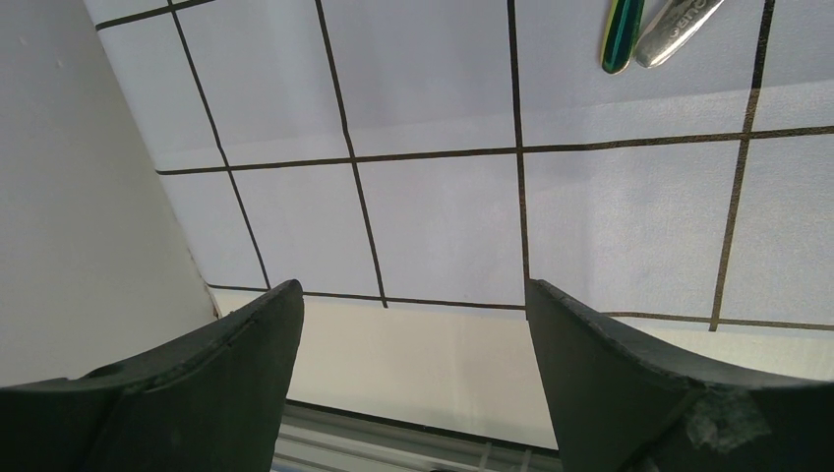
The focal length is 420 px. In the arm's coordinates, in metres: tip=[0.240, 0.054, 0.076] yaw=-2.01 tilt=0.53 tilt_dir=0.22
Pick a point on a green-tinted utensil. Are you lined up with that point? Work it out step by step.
Green-tinted utensil: at (621, 48)
Going straight down, the gripper lands at: (462, 214)
Gap right in the picture: about 0.057 m
Gap up in the picture: about 0.076 m
Picture right, in the arm's axes = (cos(yaw), sin(yaw)) = (cos(-2.01), sin(-2.01)) = (-0.425, -0.905)
Picture up, in the arm's axes = (-sin(yaw), cos(yaw)) = (0.905, -0.425)
Move = gap right * picture right + gap up * picture up = 0.057 * (-0.425, -0.905) + 0.076 * (0.905, -0.425) = (0.045, -0.084) m
Target = tip + move = (0.240, 0.054) + (0.045, -0.084) = (0.285, -0.030) m
Distance to move = sqrt(0.045^2 + (-0.084)^2) = 0.095 m
Lined up (within 0.02 m)? 0.095 >= 0.02, so no
